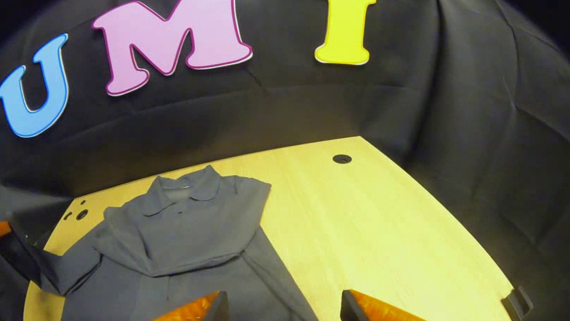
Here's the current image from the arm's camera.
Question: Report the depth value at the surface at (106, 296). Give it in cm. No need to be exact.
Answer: 24 centimetres

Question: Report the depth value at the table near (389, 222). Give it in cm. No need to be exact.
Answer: 39 centimetres

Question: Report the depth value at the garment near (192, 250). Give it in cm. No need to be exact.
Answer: 33 centimetres

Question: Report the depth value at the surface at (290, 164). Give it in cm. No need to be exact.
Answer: 63 centimetres

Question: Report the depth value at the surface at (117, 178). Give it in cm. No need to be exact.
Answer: 59 centimetres

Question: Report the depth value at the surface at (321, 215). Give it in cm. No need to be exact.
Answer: 43 centimetres

